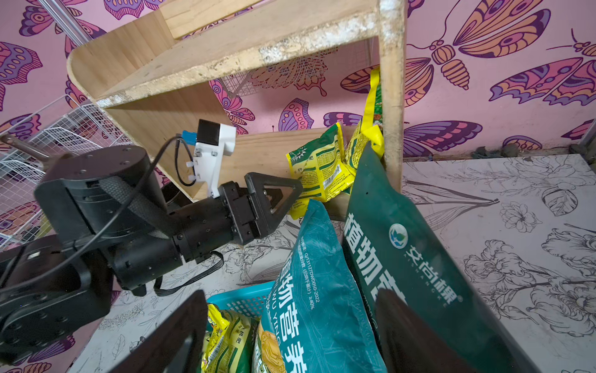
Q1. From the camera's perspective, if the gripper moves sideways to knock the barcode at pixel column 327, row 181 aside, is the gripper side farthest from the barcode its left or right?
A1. left

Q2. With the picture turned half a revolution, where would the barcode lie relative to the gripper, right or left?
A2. left

